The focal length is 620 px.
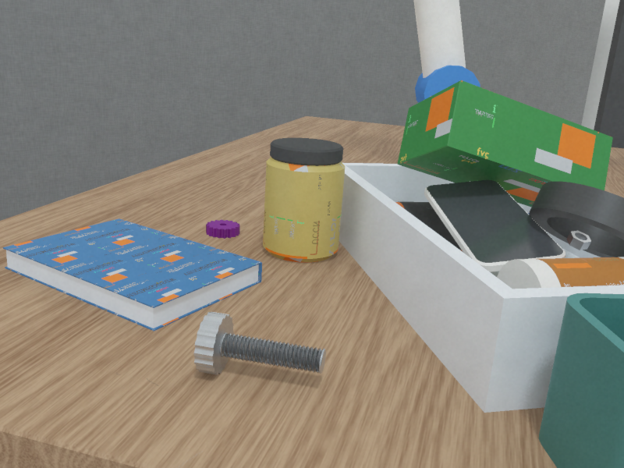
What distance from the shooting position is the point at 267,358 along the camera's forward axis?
384 mm

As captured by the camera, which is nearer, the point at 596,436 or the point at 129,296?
the point at 596,436

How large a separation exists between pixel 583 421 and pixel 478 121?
0.984ft

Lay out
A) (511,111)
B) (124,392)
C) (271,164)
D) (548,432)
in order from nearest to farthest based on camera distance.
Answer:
(548,432) → (124,392) → (511,111) → (271,164)

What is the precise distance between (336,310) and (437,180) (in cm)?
28.5

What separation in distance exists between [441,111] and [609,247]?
7.32 inches

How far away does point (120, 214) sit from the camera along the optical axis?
71.5cm

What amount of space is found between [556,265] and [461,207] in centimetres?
13.1

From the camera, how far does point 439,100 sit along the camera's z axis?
22.16 inches

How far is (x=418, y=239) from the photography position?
1.538 ft

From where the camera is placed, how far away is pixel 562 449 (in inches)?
12.79

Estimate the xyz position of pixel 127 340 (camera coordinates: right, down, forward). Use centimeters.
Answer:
(-12.8, 7.4, 43.2)

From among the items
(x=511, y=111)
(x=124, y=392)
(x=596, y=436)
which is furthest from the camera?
(x=511, y=111)

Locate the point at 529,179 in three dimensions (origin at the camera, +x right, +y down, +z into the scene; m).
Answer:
(0.199, -0.050, 0.571)

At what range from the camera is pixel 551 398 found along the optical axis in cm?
34.0

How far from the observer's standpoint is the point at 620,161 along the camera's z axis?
1.316m

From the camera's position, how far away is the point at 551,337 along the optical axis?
1.213 ft

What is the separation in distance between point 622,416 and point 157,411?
240mm

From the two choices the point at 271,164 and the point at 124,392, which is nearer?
the point at 124,392

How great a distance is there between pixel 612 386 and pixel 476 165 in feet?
1.018

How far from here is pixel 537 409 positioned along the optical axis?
383 mm

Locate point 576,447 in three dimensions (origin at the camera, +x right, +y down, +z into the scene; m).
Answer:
(0.132, 0.107, 0.311)

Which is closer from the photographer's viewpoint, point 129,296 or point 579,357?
point 579,357
